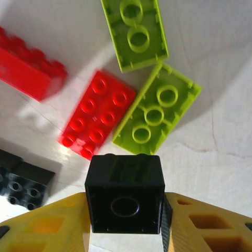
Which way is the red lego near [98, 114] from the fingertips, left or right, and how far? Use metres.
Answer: left 0.019 m
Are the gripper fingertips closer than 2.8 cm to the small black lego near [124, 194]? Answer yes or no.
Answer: yes
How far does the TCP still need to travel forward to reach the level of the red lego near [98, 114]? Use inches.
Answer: about 2.6 in
